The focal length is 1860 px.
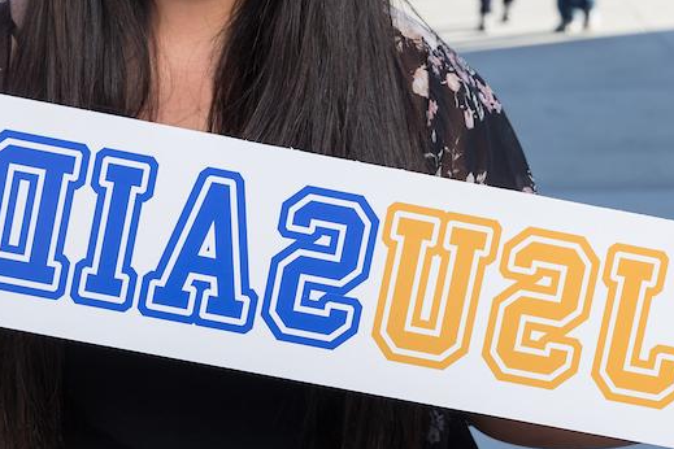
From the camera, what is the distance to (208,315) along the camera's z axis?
2.11 meters

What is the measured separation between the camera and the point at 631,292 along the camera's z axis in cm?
217

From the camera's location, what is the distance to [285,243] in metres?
2.12

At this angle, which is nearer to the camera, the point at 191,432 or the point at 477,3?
the point at 191,432

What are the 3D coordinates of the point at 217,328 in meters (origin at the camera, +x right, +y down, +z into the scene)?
(-0.13, 0.12, 2.10)

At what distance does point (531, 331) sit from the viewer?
217cm

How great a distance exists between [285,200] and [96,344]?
27 centimetres

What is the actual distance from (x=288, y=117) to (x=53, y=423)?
438 mm

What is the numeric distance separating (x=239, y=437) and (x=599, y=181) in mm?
6482

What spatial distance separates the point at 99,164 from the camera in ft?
6.84

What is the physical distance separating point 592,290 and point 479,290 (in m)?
0.13

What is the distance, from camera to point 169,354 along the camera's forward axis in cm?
207

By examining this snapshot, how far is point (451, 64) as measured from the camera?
2.20 metres

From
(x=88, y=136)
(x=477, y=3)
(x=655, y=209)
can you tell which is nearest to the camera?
(x=88, y=136)

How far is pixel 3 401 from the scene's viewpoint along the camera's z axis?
6.97 ft

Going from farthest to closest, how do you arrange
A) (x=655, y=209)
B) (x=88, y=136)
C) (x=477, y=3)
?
1. (x=477, y=3)
2. (x=655, y=209)
3. (x=88, y=136)

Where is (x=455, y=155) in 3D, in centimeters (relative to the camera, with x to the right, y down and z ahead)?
(14, -8, 217)

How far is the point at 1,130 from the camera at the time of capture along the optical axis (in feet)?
6.83

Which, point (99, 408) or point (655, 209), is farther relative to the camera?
point (655, 209)

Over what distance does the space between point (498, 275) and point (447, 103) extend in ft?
0.69

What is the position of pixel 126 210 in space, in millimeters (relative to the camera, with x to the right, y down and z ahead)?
(-238, -15, 2101)

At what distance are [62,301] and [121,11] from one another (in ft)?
1.15
